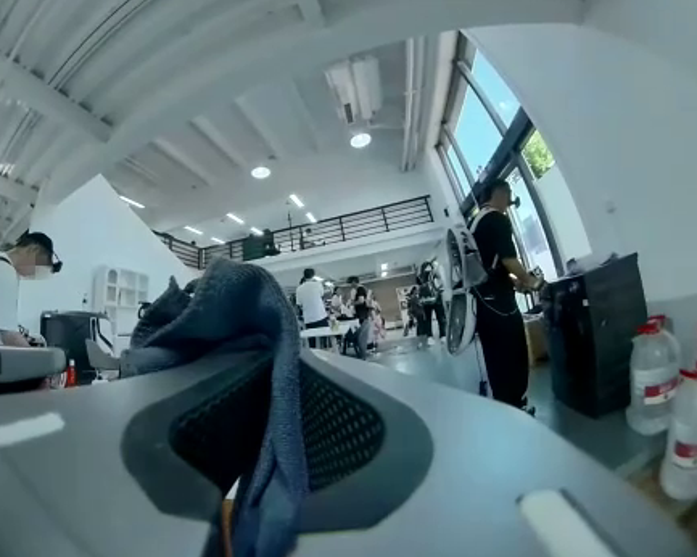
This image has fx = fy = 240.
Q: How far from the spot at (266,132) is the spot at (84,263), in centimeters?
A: 544.2 centimeters or so.
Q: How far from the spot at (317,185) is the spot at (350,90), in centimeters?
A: 330.8 centimeters or so.
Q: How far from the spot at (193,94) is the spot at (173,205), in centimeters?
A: 838.0 centimeters or so.
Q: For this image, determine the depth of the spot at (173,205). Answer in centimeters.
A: Its depth is about 719.8 centimeters.
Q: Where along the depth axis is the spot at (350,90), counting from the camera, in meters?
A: Somewhere near 4.151 meters.
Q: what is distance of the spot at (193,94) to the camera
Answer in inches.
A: Somewhere near 41.8 inches.
